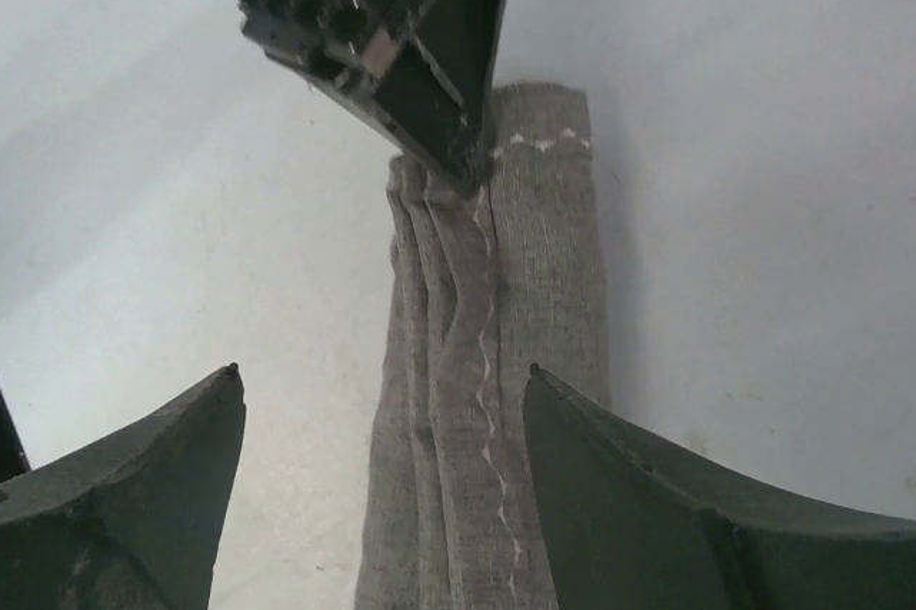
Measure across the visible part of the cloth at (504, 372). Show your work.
Actual size ≈ 9.0 cm
Edge pixels: (384, 362), (608, 381)
Apparent size = √((608 - 384)² + (381 - 362)²) = 225 px
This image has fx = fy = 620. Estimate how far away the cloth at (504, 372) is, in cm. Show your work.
Distance from the camera = focal length · actual size / apparent size = 620 · 9.0 / 225 = 24.8 cm
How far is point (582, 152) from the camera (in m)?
0.24
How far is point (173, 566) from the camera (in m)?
0.10
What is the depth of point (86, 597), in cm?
7.1
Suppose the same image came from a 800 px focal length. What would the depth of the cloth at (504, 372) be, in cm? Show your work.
Distance from the camera = focal length · actual size / apparent size = 800 · 9.0 / 225 = 32.0 cm
